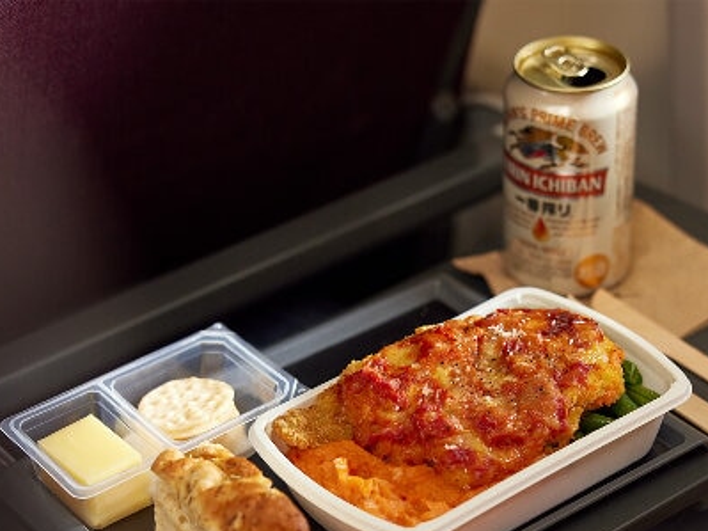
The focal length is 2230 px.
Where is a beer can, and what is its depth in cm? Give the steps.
Location: (568, 166)
Endpoints: (566, 293), (572, 36)
Size in the image = sqrt((572 - 566)^2 + (293 - 36)^2) = 257 px
True size ≈ 12.6 cm
Distance = focal length * true size / size in the image = 2230 * 12.6 / 257 = 109.3 cm
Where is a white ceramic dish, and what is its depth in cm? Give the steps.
Location: (503, 494)
Endpoints: (325, 526), (691, 388)
Size in the image = sqrt((691 - 325)^2 + (526 - 388)^2) = 391 px
True size ≈ 17.0 cm
Distance = focal length * true size / size in the image = 2230 * 17.0 / 391 = 97.0 cm
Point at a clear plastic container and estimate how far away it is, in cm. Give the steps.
Location: (135, 427)
Endpoints: (36, 469), (270, 363)
Size in the image = sqrt((270 - 36)^2 + (469 - 363)^2) = 257 px
True size ≈ 12.0 cm
Distance = focal length * true size / size in the image = 2230 * 12.0 / 257 = 104.1 cm
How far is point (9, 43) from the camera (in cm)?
103.4
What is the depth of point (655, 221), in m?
1.185
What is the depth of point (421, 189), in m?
1.189
